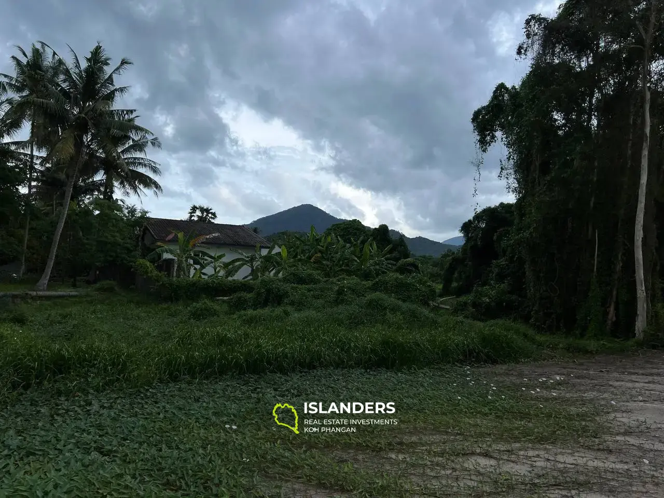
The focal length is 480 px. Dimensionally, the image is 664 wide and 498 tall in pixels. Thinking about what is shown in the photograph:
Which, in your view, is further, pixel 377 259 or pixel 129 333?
pixel 377 259

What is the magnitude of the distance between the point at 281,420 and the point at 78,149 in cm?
1800

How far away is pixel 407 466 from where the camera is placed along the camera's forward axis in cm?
338

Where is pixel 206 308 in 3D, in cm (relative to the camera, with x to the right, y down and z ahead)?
(-321, 152, 1231)

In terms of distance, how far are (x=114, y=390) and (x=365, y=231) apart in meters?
26.3

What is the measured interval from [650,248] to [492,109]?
8653 mm

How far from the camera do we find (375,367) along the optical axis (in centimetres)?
701

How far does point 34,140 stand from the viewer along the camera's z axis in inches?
742

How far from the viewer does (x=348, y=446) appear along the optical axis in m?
3.85

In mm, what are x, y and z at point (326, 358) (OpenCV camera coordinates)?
(-83, 1529, 6715)

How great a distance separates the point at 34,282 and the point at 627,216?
24.0m

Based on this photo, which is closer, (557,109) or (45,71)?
(557,109)

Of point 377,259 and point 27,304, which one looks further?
point 377,259

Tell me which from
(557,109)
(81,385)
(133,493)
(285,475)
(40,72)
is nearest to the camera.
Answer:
(133,493)

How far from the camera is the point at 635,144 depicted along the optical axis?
1171 cm

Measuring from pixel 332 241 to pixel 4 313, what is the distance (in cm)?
1159

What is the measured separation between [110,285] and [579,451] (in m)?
17.2

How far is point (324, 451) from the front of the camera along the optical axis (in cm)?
371

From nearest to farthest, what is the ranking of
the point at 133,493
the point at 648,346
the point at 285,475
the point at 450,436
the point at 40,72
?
1. the point at 133,493
2. the point at 285,475
3. the point at 450,436
4. the point at 648,346
5. the point at 40,72

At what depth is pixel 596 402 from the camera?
5488 mm

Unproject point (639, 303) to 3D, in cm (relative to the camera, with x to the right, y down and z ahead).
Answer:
(694, 124, 1088)

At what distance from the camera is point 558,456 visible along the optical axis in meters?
3.68

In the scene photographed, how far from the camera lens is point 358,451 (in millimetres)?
3734
